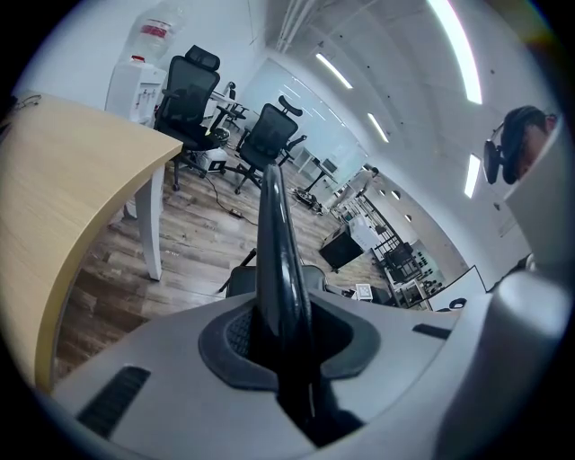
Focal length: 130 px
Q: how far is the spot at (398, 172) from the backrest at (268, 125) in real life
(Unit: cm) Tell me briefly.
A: Around 512 cm, point to point.
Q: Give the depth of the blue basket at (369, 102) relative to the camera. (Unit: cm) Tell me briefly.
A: This image doesn't seem to have a blue basket in it.
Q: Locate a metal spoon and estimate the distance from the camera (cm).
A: I can't tell, because I don't see any metal spoon.
